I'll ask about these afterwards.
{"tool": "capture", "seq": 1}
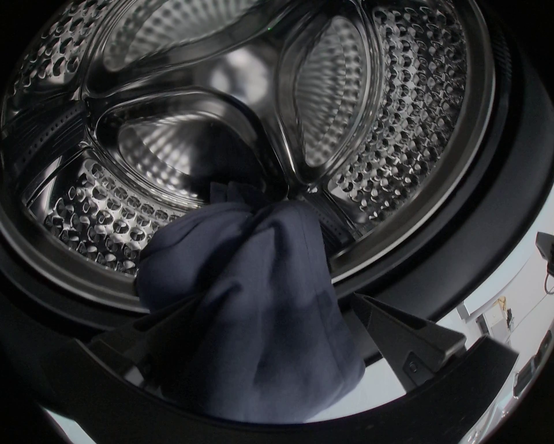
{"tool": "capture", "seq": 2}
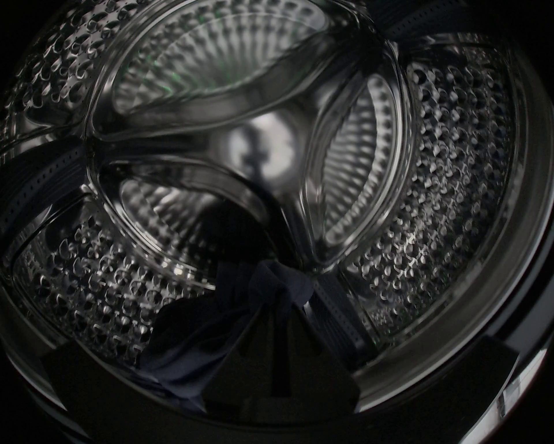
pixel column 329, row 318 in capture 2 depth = 7.4 inches
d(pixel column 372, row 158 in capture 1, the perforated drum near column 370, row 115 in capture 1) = 3.6 inches
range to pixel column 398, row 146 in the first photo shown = 7.7 inches
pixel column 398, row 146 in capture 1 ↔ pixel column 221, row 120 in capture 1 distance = 11.4 inches
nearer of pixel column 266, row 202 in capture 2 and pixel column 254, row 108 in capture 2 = Pixel column 254, row 108 in capture 2
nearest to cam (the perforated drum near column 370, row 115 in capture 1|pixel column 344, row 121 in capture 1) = The perforated drum near column 370, row 115 in capture 1
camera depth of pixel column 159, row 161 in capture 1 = 8.0 inches
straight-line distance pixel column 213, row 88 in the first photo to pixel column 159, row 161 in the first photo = 5.9 inches
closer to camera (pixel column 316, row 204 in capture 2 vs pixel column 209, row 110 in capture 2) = Pixel column 209, row 110 in capture 2
